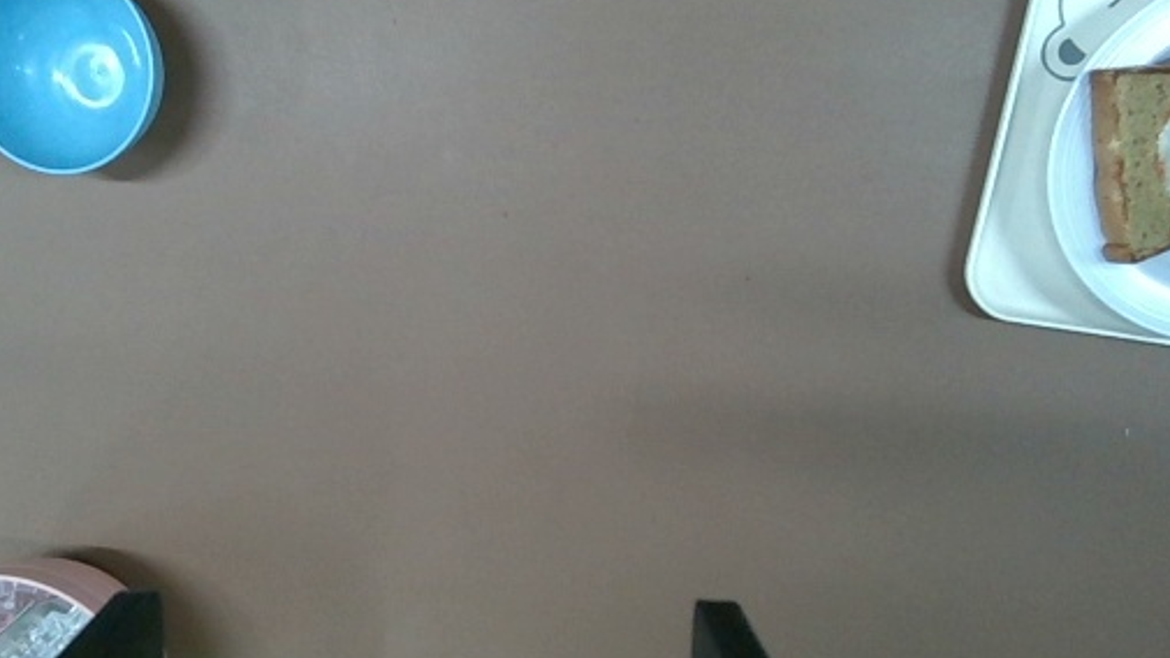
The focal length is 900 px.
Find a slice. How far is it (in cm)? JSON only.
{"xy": [1145, 107], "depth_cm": 51.2}
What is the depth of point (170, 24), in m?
0.608
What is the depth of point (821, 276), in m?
0.595
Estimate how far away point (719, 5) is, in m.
0.572
